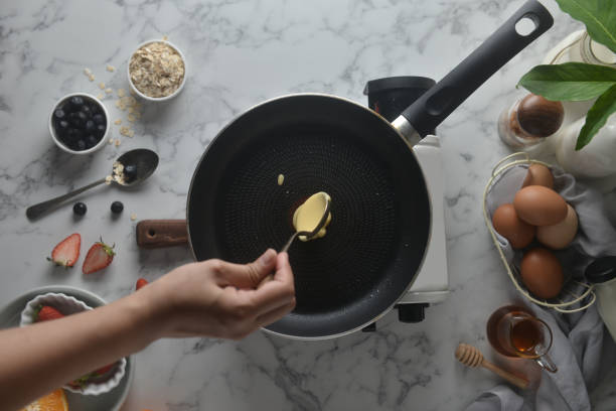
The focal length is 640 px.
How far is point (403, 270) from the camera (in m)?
0.735
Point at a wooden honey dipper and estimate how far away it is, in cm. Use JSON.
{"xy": [478, 360], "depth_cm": 77.4}
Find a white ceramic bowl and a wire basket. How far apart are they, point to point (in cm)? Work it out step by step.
White ceramic bowl: at (67, 310), depth ≈ 74.2 cm
Wire basket: at (572, 287), depth ≈ 77.1 cm
Offset in the image plane ≈ 59.9 cm
Depth offset = 77.1 - 74.2 = 2.9 cm
Straight-line distance = √(offset in the image plane² + depth offset²) = √(59.9² + 2.9²) = 60.0 cm
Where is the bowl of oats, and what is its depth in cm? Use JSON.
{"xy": [157, 71], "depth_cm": 78.4}
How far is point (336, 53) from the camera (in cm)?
81.1
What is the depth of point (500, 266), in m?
0.803
